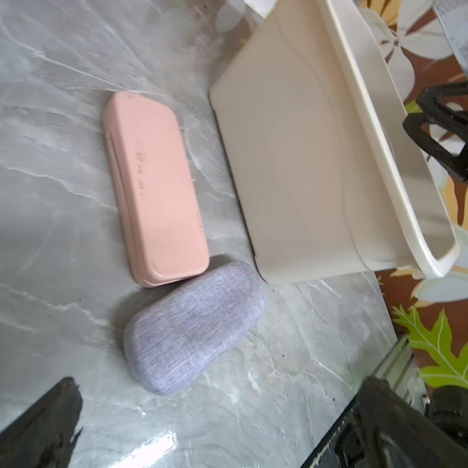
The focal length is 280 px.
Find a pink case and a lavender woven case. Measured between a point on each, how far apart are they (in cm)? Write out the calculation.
Pink case: pixel (162, 221), depth ≈ 23.5 cm
Lavender woven case: pixel (195, 324), depth ≈ 22.8 cm
Offset in the image plane ≈ 8.2 cm
Depth offset = 23.5 - 22.8 = 0.7 cm
Straight-line distance = √(offset in the image plane² + depth offset²) = √(8.2² + 0.7²) = 8.2 cm
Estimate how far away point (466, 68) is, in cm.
50.2
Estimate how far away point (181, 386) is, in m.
0.203
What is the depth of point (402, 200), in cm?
22.2
